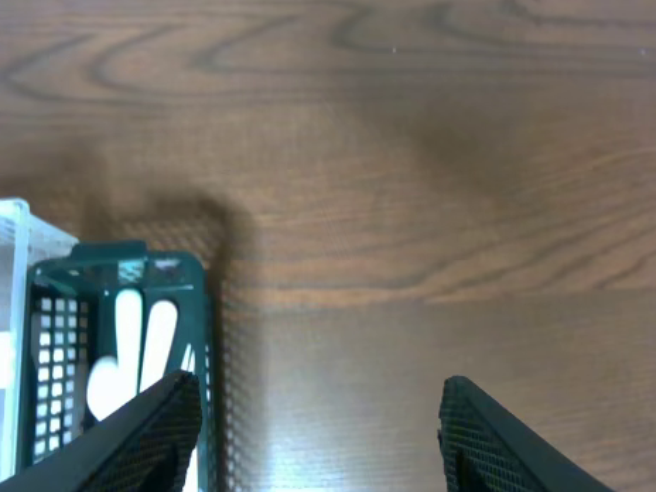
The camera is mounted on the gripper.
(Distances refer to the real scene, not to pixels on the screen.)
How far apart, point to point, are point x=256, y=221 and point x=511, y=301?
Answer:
approx 23.0 cm
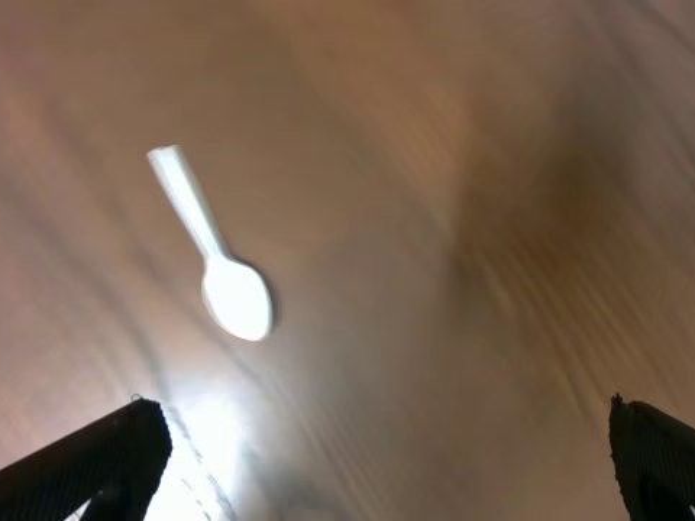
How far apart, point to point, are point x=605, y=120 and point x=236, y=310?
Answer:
approx 34.5 cm
